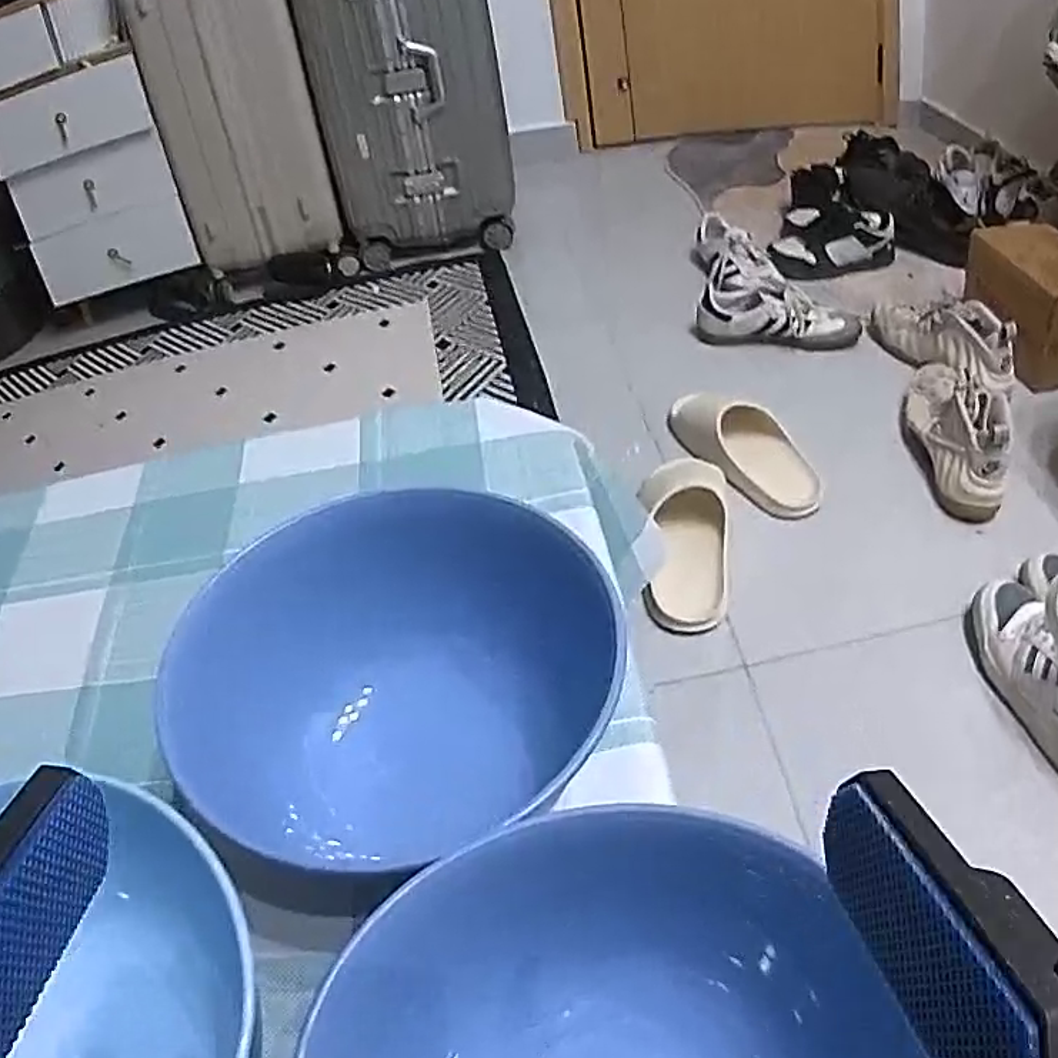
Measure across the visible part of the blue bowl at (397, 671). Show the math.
Actual span ≈ 19.1 cm
Edges: (176, 782), (605, 571)
Span in pixels = √((605 - 176)² + (782 - 571)²) = 478 px
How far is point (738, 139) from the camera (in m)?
2.31
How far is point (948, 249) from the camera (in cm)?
159.6
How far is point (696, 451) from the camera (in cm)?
129.5
